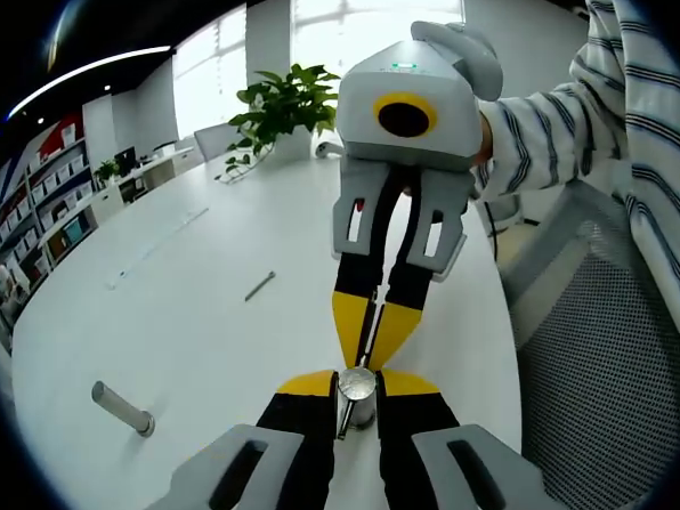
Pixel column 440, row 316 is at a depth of 21.7 cm.
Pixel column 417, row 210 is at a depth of 13.1 cm.
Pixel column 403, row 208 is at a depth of 42.1 cm.
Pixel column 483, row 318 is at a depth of 20.8 cm.
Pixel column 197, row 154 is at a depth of 256.0 cm.
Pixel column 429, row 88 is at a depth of 7.5 cm.
